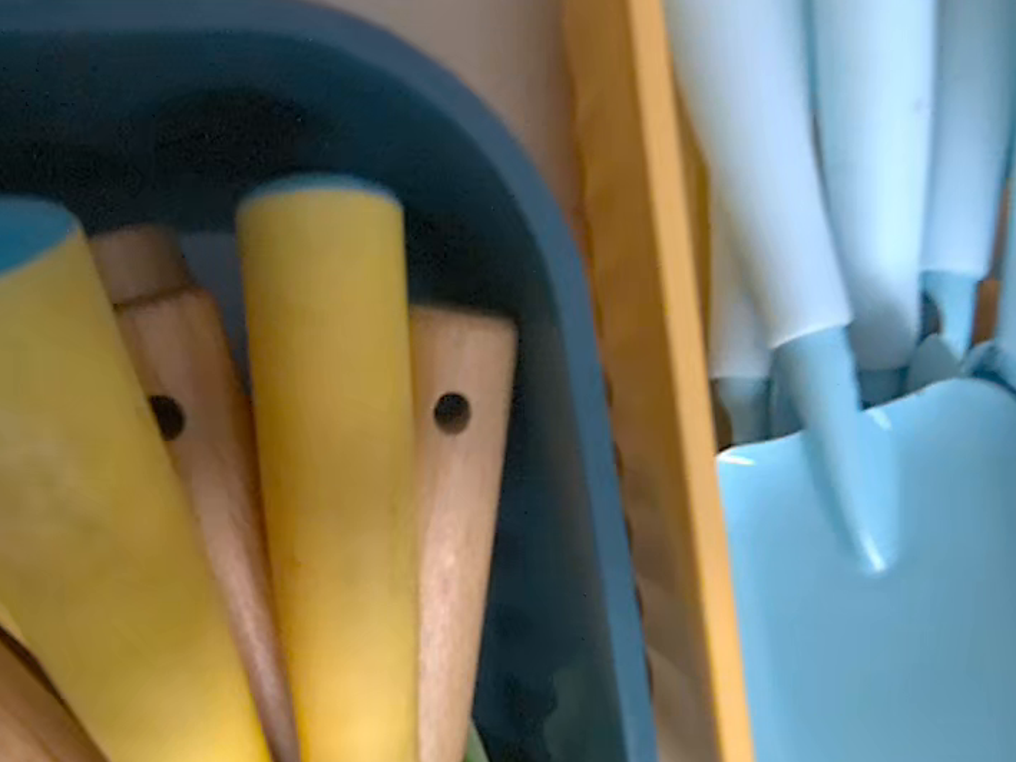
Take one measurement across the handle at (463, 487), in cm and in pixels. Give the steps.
Actual span: about 7.4 cm
Edge pixels: (463, 311), (463, 758)
Apparent span = 758 - 311 = 447 px
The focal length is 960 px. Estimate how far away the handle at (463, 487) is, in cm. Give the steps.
Distance = focal length * actual span / apparent span = 960 * 7.4 / 447 = 15.9 cm
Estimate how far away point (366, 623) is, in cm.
13.5
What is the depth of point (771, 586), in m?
0.191
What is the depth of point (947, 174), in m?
0.198
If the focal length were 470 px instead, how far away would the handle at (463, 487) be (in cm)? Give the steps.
Distance = focal length * actual span / apparent span = 470 * 7.4 / 447 = 7.8 cm
